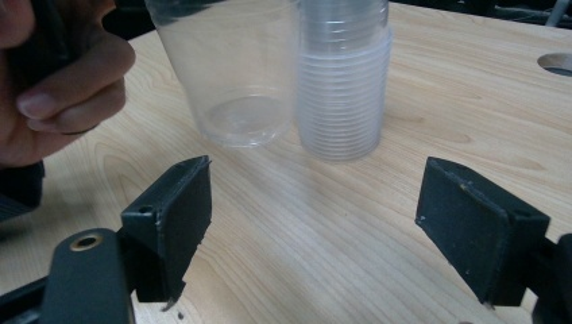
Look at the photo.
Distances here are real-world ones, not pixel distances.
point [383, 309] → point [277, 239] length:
7.7 centimetres
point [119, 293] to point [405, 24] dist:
46.3 centimetres
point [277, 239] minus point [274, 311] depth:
3.2 centimetres
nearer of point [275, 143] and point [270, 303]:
point [270, 303]
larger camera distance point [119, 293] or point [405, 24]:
point [405, 24]
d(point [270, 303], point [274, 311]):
0.5 centimetres
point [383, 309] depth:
16.1 centimetres
